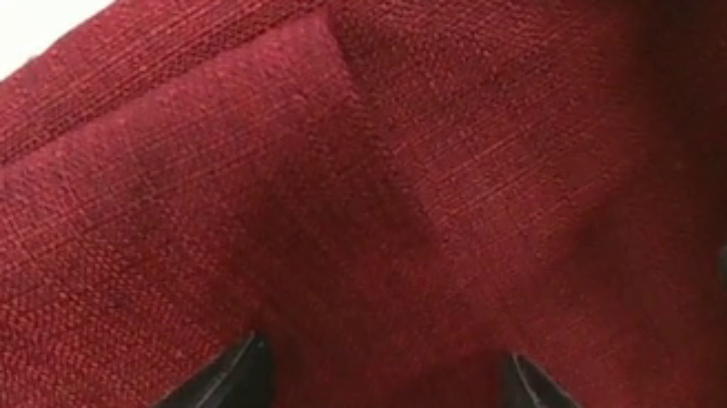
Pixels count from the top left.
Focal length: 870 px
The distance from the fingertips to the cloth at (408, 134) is 4.1 cm.
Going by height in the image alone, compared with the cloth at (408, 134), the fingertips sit lower.
